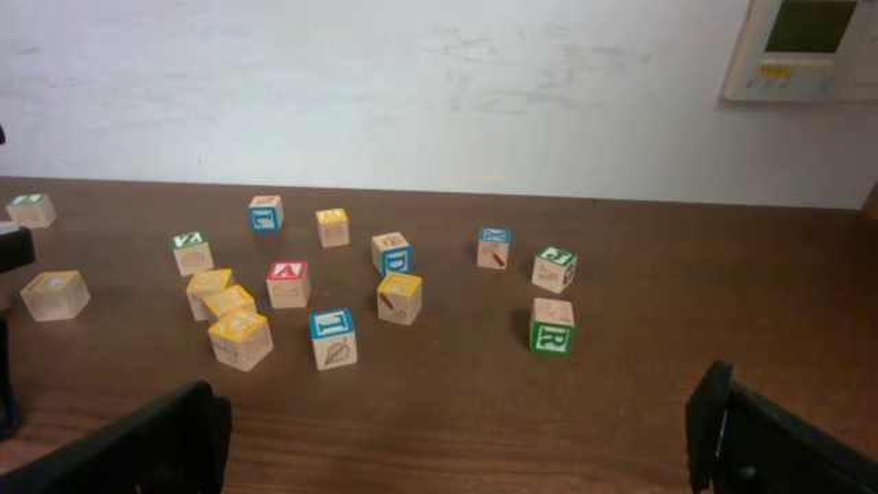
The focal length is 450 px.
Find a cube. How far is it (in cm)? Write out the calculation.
Location: (286, 281)
Opposite edges: (288, 261), (288, 308)
Apparent size = 308 - 261 = 47 px
Real size ≈ 4.1 cm
Distance from the camera = focal length · real size / apparent size = 450 · 4.1 / 47 = 39.3 cm
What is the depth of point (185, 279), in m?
0.428
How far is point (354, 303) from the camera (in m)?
0.402
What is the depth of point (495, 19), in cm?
51.4
